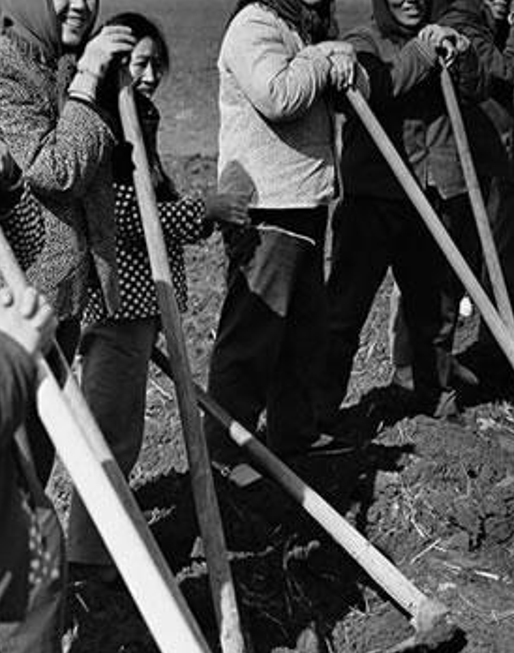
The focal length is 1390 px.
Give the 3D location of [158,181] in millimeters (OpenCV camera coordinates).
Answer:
(-277, -409, 3886)

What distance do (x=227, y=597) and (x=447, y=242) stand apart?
65.1 inches

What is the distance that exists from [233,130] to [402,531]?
4.60 ft

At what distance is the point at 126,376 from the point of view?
12.7ft

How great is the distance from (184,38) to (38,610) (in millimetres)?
23359

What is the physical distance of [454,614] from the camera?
400 centimetres

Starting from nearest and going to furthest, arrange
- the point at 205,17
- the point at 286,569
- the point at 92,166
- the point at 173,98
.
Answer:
the point at 92,166
the point at 286,569
the point at 173,98
the point at 205,17

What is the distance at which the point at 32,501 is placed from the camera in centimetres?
236

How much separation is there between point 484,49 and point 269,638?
2.71m

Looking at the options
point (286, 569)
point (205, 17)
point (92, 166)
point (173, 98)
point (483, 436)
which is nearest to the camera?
point (92, 166)

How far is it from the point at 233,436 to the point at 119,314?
0.49 m

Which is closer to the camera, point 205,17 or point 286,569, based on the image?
point 286,569

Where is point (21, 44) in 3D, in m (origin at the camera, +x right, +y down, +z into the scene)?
(-0.59, -0.71, 3.46)

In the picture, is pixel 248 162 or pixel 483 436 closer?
pixel 248 162

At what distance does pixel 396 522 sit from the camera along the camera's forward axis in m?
4.55

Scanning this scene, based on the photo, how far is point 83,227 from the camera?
3.60m

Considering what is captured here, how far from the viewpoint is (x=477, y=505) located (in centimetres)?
464

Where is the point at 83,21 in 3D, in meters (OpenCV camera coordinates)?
(-0.44, -0.78, 3.54)

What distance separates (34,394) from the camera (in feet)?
7.28

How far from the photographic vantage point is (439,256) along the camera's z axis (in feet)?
17.1

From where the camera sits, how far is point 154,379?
19.1ft

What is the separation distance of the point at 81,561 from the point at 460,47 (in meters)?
2.32

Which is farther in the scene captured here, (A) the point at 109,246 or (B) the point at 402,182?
(B) the point at 402,182
